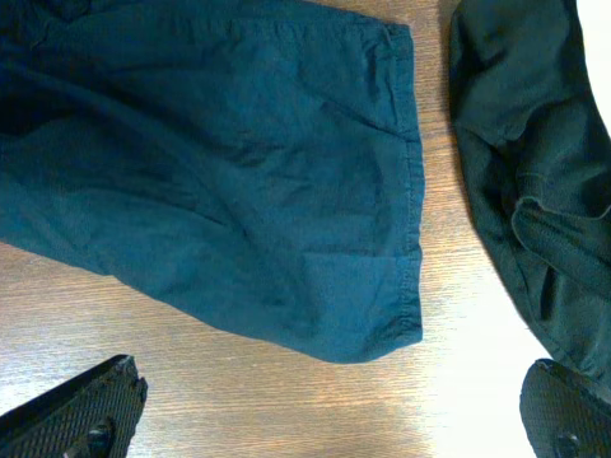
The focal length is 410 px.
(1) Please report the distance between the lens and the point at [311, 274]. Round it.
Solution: ~29 cm
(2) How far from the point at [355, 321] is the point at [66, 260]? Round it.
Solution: ~22 cm
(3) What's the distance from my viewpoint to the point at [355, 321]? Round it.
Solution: ~29 cm
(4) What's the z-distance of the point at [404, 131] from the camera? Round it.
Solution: ~28 cm
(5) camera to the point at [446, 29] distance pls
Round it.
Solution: ~28 cm
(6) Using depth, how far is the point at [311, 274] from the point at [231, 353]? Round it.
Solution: ~9 cm
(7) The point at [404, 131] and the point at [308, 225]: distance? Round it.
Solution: ~9 cm
